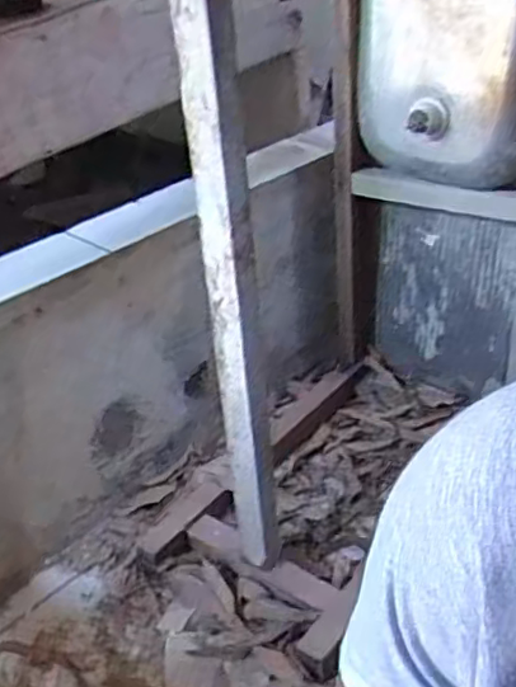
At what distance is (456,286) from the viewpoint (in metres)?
1.68

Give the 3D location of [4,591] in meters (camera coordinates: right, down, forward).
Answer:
(-0.464, 0.454, 1.378)

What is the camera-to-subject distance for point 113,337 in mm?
1396

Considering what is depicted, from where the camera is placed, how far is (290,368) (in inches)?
73.32

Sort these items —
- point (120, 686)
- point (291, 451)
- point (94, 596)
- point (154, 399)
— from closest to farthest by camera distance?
point (120, 686) < point (94, 596) < point (154, 399) < point (291, 451)

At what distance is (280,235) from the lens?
66.65 inches

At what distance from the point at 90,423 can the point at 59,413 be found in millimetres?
74

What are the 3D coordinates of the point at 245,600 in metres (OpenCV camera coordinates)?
(-0.021, 0.452, 1.310)

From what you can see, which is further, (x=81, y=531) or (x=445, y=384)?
(x=445, y=384)

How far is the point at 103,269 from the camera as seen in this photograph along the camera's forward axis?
133.8cm

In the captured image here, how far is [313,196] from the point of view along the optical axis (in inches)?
63.98

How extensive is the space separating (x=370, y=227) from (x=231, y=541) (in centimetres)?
75.8

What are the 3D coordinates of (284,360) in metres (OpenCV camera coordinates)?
(0.064, 0.041, 1.849)

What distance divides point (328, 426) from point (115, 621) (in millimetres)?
655

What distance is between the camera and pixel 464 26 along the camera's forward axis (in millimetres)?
1303

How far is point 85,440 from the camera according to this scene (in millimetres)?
1421

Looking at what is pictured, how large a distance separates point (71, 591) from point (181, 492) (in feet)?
0.94

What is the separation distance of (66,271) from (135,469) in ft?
1.50

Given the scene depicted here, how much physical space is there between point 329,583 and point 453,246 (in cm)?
76.8

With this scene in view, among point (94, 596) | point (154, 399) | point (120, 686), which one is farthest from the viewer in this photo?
point (154, 399)

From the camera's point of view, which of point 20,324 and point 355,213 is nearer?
point 20,324

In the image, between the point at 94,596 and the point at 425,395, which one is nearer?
the point at 94,596

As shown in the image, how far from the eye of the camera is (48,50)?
4.454 feet
